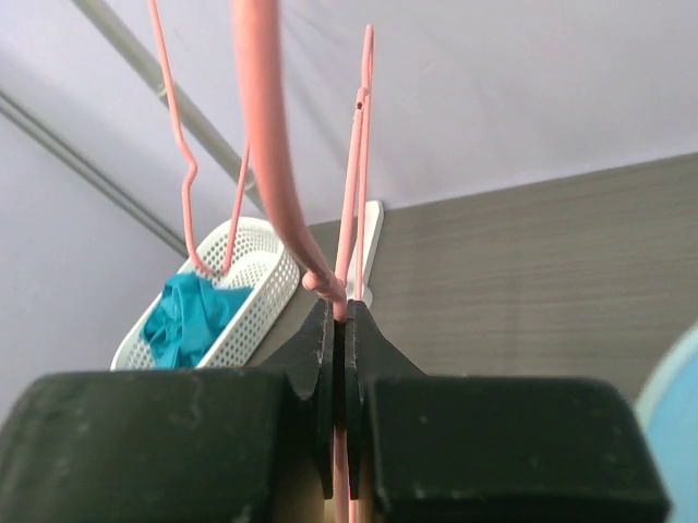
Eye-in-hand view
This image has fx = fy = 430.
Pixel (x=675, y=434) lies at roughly 5.2 inches from the camera.
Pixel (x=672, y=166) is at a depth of 20.2 inches.
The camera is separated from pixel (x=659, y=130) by 20.1 inches.
